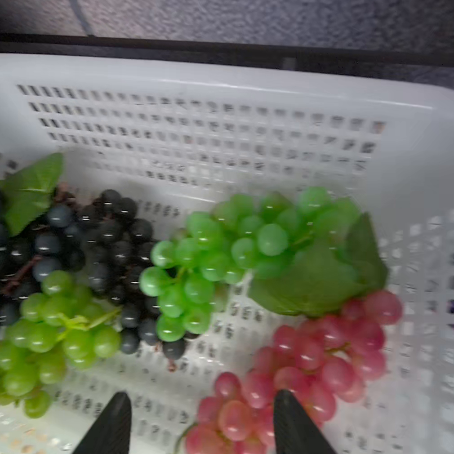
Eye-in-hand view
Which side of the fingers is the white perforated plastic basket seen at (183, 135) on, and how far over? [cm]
left 1.2
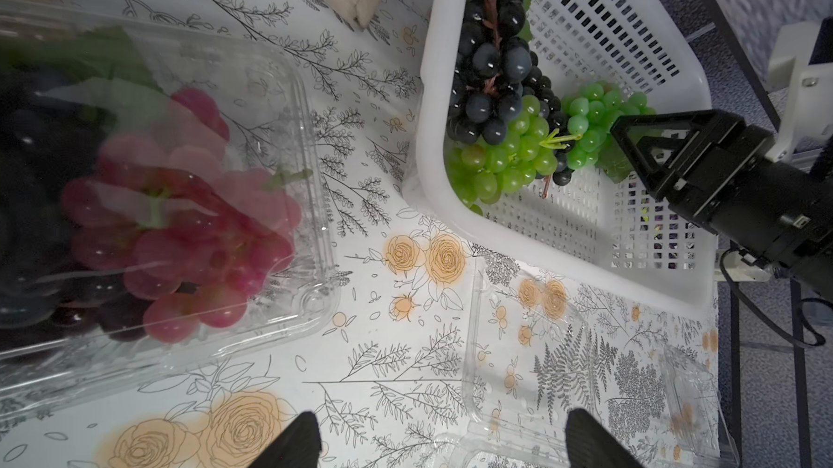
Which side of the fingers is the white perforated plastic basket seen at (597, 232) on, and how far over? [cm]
right 19.3
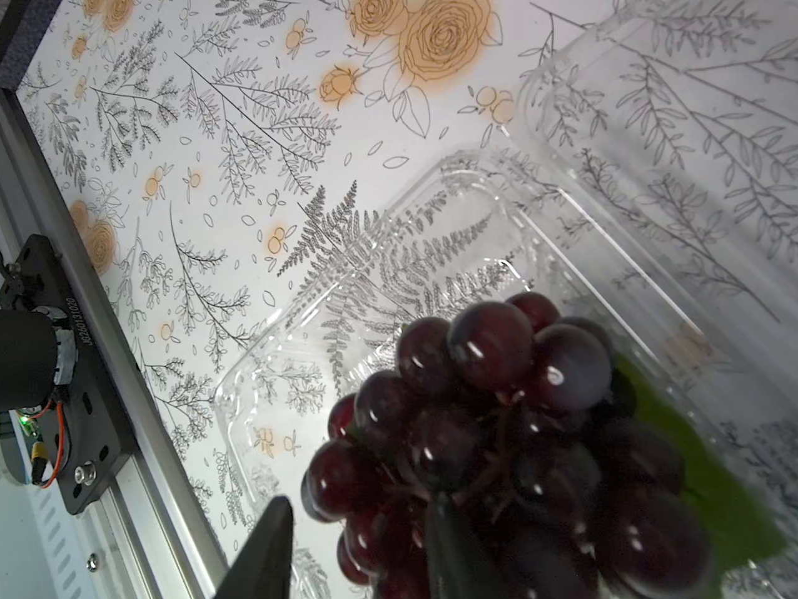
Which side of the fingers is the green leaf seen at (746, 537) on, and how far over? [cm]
right 11.5
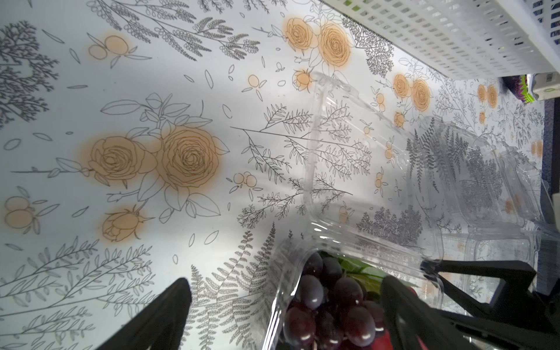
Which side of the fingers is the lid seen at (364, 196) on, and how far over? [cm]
right 9.0
